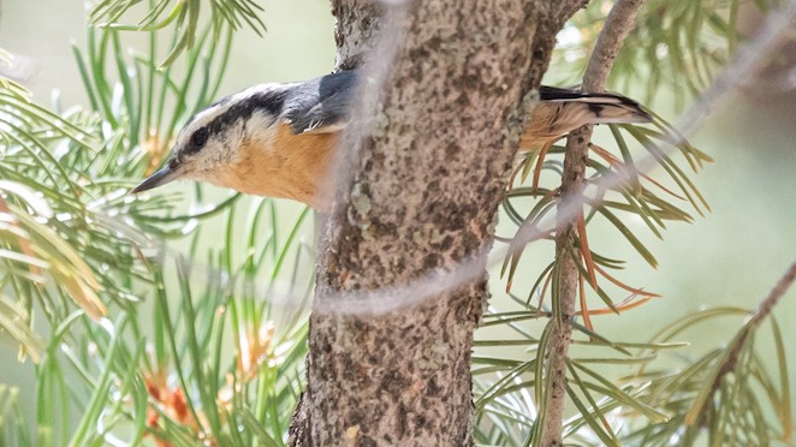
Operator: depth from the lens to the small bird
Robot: 13.3 inches
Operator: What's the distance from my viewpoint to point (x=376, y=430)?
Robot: 9.8 inches
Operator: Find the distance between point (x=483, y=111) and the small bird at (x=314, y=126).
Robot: 4.4 inches
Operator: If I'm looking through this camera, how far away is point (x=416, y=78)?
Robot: 9.0 inches
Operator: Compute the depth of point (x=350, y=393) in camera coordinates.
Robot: 9.7 inches
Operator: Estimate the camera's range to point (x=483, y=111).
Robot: 9.1 inches
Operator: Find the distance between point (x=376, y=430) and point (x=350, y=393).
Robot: 0.3 inches
